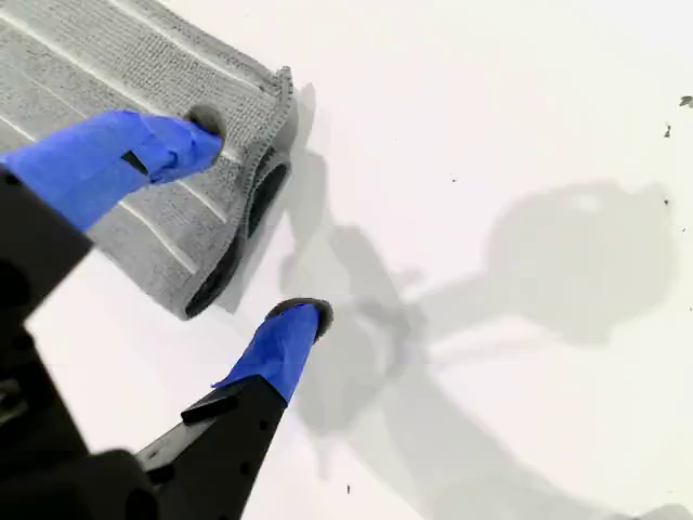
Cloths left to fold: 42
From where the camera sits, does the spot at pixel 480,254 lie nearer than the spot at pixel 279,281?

Yes

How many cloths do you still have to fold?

I still have 42 cloths to fold.

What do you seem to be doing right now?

I seem to be handling a grey striped cloth, perhaps to pick it up or fold it.

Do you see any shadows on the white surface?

Yes, there are grey shadows across the white surface.

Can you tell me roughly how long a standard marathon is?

A standard marathon is about 42.2 kilometres long.

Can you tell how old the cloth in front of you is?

No, I can't tell its age from this photo.

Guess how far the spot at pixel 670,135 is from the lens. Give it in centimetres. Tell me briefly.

Along the camera's viewing axis, the spot at pixel 670,135 is 14.4 centimetres out.

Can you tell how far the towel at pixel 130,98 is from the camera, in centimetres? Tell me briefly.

Looking through the camera, the towel at pixel 130,98 is about 19.0 centimetres away.

